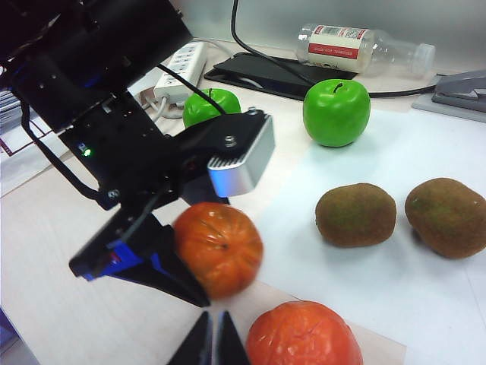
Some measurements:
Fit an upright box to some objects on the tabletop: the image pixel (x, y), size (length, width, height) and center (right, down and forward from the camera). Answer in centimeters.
- brown kiwi: [358, 214], [6.7, 4.2, 5.1], [10.2, 3.6, 31.4] cm

